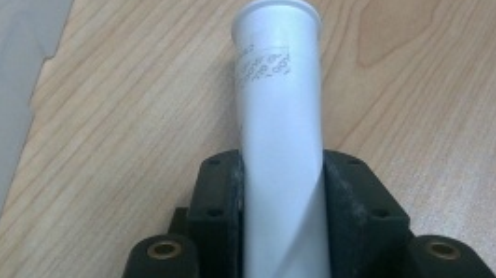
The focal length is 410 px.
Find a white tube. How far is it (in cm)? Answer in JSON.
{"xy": [280, 174], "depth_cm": 8.8}
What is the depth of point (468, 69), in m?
0.13
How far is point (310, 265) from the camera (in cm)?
8.3
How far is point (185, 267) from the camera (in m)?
0.07
